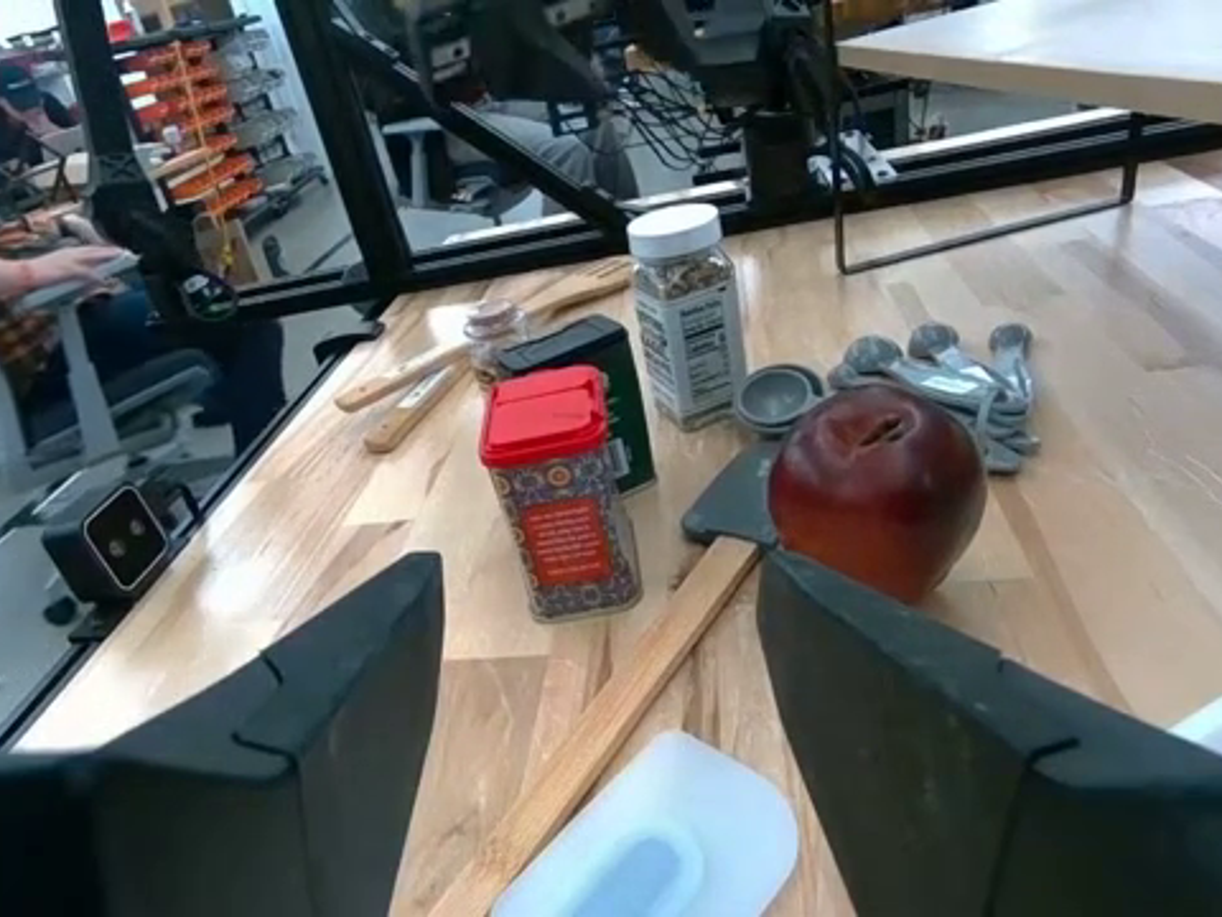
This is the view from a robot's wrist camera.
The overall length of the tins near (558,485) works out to 0.099 metres.
